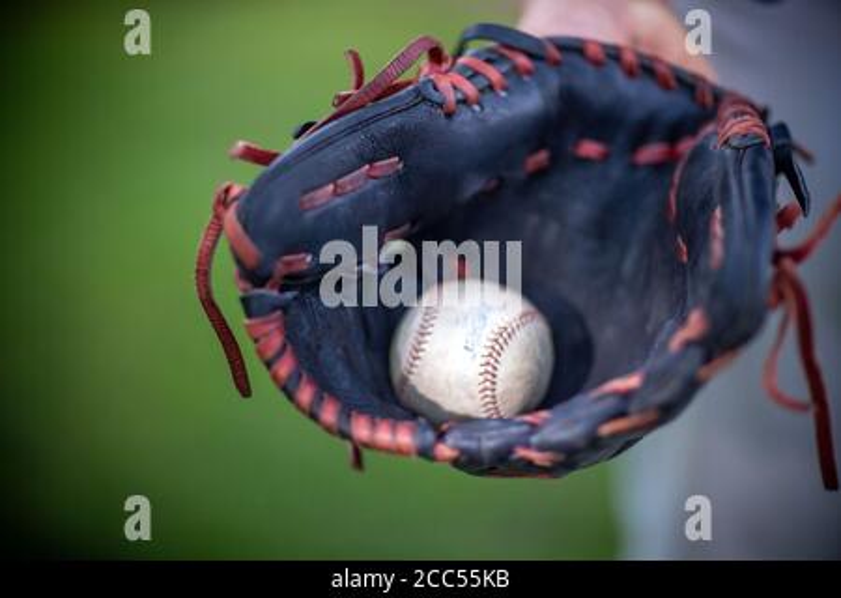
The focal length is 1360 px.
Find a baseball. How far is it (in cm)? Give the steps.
Location: (471, 354)
Opposite edges: (391, 361), (552, 346)
Apparent size = √((552 - 391)² + (361 - 346)²) = 162 px
Real size ≈ 7.4 cm
Distance from the camera = focal length × real size / apparent size = 1360 × 7.4 / 162 = 62.1 cm
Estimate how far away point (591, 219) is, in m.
0.659
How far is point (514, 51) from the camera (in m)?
0.634
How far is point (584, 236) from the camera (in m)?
0.661
